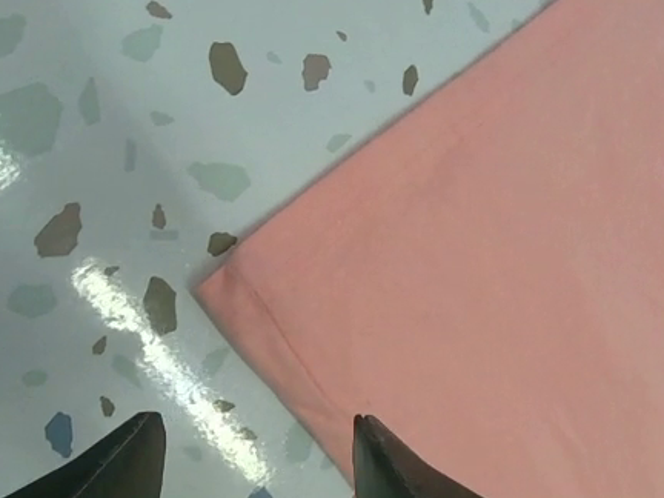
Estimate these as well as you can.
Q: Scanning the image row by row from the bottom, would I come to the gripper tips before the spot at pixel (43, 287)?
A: yes
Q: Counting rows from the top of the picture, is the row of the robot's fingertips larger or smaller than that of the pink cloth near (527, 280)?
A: larger
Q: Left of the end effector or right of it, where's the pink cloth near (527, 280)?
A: right
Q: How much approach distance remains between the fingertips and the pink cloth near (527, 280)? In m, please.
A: around 0.149 m
